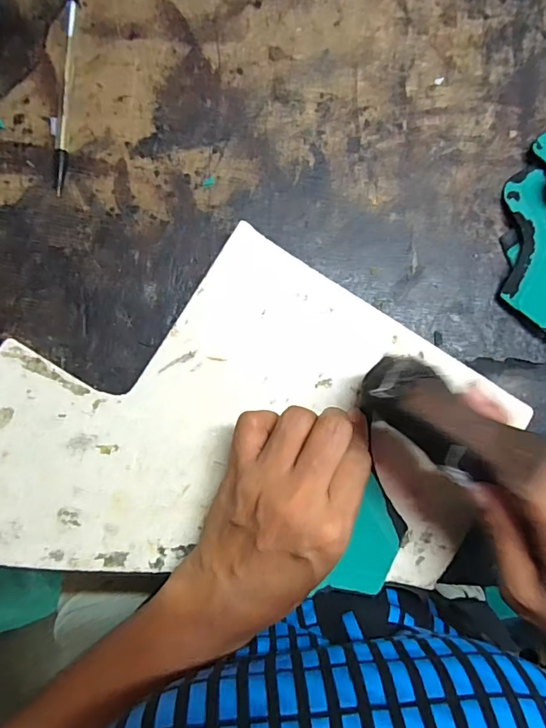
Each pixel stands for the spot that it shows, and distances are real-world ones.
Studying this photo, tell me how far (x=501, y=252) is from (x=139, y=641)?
1.073ft

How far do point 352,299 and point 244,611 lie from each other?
188 mm

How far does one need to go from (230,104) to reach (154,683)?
0.348 meters

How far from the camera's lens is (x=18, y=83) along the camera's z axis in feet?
1.048

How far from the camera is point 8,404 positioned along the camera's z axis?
0.904ft

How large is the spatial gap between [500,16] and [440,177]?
0.128m

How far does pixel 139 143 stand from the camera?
0.321 m

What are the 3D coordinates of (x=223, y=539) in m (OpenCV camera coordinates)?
(-0.025, 0.090, 0.234)

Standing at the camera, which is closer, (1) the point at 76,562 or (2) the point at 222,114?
(1) the point at 76,562

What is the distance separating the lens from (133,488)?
27.4 centimetres

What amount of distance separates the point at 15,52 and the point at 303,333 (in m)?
0.267

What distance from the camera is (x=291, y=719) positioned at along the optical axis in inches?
6.71

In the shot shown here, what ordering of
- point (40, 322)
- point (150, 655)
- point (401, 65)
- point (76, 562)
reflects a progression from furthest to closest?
point (401, 65) → point (40, 322) → point (76, 562) → point (150, 655)

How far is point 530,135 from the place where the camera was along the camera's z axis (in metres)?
0.338

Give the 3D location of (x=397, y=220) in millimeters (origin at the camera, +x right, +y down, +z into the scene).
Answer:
(85, -97, 327)

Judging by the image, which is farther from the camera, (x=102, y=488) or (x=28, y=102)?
(x=28, y=102)

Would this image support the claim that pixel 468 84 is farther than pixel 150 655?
Yes

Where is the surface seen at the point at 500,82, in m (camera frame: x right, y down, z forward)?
(0.161, -0.198, 0.343)

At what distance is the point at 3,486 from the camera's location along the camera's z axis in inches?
10.60

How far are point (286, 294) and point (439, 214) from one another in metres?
0.127

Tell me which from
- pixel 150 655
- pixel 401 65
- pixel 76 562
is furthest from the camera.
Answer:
pixel 401 65

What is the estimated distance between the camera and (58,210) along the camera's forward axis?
0.312 metres

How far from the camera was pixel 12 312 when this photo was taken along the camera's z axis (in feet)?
0.994
